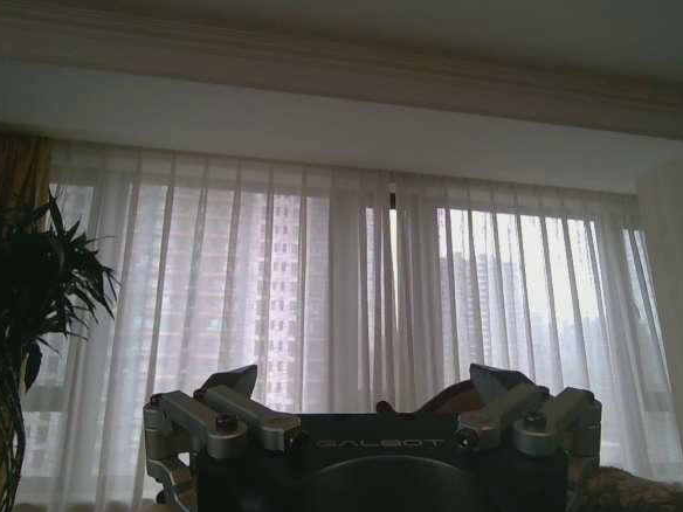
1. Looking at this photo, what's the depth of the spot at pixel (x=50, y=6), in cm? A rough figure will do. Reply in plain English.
Roughly 180 centimeters from the viewpoint.
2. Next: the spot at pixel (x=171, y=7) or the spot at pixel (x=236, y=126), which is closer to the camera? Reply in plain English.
Going with the spot at pixel (x=171, y=7).
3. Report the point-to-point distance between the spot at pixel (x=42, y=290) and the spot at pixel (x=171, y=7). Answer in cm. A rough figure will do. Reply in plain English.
They're about 120 centimeters apart.
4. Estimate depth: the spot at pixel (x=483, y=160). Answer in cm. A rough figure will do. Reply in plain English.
Depth: 259 centimeters.
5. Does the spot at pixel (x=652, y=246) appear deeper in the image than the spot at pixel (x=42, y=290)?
yes
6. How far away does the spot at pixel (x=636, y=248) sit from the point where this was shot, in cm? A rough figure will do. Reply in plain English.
Its depth is about 312 centimeters.
